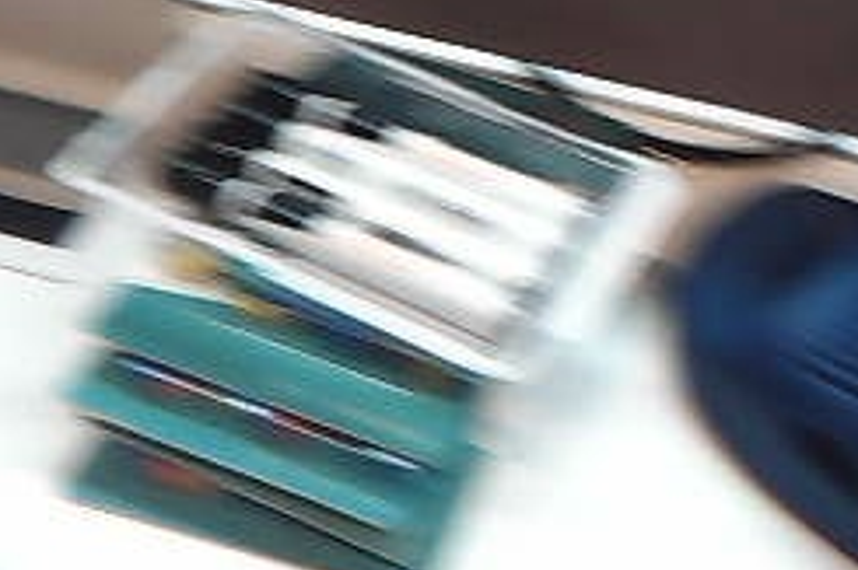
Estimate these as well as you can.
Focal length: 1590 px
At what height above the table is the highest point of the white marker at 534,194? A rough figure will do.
About 0.08 m.

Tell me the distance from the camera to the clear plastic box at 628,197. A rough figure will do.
About 0.51 m.

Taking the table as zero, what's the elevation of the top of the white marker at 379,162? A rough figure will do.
About 0.08 m.

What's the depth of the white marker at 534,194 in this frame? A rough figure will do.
About 0.53 m.

